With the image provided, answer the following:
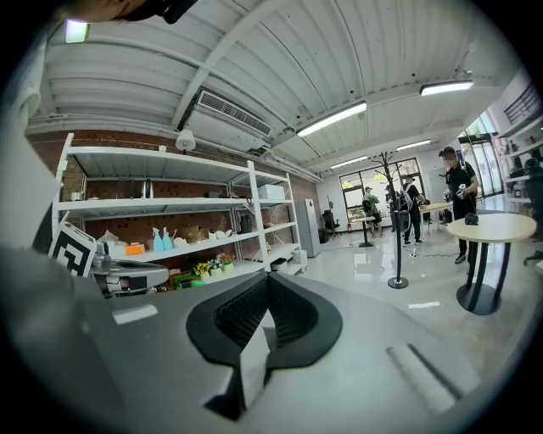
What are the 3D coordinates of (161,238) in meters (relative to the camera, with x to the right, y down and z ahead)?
(-1.244, 0.243, 1.202)

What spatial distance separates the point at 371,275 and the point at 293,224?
149.3 centimetres

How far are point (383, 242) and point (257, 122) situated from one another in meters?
3.866

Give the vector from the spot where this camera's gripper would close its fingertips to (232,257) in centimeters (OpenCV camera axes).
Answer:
(-43.8, 41.1, 131.6)

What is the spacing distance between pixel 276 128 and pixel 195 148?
4.884 feet

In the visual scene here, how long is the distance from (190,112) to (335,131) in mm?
2822

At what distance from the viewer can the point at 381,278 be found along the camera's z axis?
1363mm

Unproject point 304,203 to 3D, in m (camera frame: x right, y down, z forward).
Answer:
(0.802, -0.323, 2.965)

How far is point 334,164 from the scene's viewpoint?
3.701 metres

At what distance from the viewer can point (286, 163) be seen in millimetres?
2937

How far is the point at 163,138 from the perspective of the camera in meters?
1.289

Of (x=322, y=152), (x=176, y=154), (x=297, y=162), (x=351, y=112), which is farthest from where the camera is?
(x=297, y=162)

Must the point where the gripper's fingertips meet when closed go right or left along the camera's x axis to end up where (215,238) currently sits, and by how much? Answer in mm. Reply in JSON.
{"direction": "left", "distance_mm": 532}

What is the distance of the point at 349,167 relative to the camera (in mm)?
4430

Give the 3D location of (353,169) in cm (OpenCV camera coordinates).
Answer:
(324.5, -189.4, 432.9)

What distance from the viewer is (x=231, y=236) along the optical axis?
1286mm

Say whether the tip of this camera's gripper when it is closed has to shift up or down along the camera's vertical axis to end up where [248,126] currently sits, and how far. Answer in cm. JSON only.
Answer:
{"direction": "up", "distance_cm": 136.1}

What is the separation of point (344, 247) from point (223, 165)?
3.429 m

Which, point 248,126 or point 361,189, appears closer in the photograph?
point 248,126

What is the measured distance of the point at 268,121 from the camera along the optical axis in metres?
1.931

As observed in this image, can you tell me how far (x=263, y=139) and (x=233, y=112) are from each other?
3.956 ft

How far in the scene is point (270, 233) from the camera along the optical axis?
2.592 metres

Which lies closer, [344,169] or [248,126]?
[248,126]

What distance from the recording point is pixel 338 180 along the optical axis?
478.3 cm

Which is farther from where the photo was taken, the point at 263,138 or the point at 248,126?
the point at 263,138

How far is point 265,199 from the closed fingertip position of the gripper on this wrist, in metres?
1.645

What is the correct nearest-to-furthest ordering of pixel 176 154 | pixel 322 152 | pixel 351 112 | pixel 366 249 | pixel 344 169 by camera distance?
1. pixel 176 154
2. pixel 351 112
3. pixel 366 249
4. pixel 322 152
5. pixel 344 169
